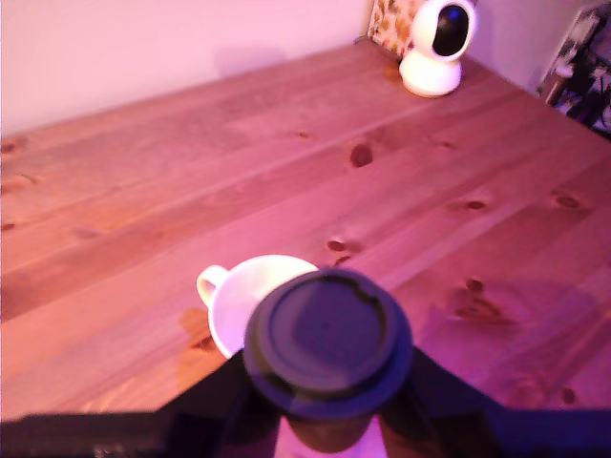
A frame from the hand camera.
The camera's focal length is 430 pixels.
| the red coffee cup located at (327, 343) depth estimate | 8 centimeters |
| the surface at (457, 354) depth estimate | 35 centimeters |
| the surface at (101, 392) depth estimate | 30 centimeters |
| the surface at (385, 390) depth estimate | 8 centimeters |
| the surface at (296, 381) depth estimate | 8 centimeters |
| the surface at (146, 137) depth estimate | 48 centimeters |
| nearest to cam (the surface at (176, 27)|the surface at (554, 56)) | the surface at (176, 27) |
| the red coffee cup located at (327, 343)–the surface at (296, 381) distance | 1 centimeter |
